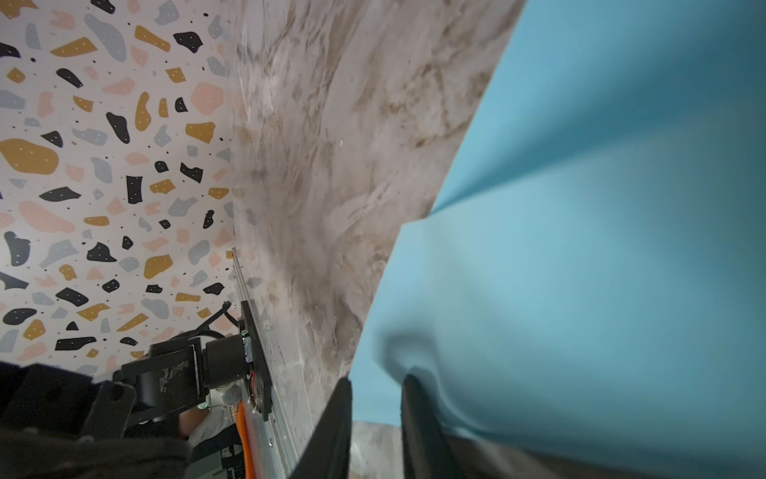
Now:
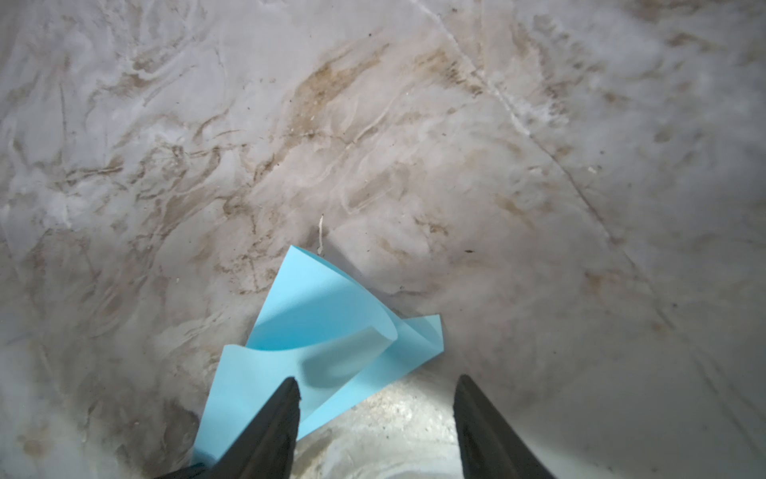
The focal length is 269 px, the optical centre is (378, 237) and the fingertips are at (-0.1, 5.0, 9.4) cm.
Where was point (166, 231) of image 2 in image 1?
[329, 77]
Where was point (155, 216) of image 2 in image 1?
[321, 61]
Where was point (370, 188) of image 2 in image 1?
out of view
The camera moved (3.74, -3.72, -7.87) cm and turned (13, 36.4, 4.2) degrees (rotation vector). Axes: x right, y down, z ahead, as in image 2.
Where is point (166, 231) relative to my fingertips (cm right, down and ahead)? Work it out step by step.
In image 1: (329, 77)
Lens distortion: small
With the camera's turn undone = (329, 77) rotated by (-13, -36.4, -4.2) degrees = (101, 118)
Disparity in y = 118 - 231 = -113 px
Pixels from centre = 118 - 237 = -119 px
Depth = (focal length * move down - pixels from centre * move ahead) / disparity = (269 * (-3.72) - (-119) * (-7.87)) / (-113) = (-1000.68 - 936.53) / (-113) = -1937.21 / (-113) = 17.1 cm
Right of the camera = (x - centre x) * depth / focal length = (166 - 378) * 17.1 / 269 = -13.5 cm
Down from the camera = (y - centre y) * depth / focal length = (231 - 237) * 17.1 / 269 = -0.4 cm
Offset = (right, down, depth) - fingertips = (-13.5, -0.4, 17.1) - (-0.1, 5.0, 9.4) = (-13.4, -5.4, 7.7) cm
Between the fingers? no
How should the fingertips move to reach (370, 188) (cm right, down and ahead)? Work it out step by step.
In image 1: out of view, so can't triangulate
Depth ~ 13.2 cm
Right of the camera ~ -0.4 cm
Down from the camera ~ -2.2 cm
Offset = (right, down, depth) - fingertips = (-0.4, -2.2, 13.2) - (-0.1, 5.0, 9.4) = (-0.3, -7.2, 3.8) cm
Between the fingers? no
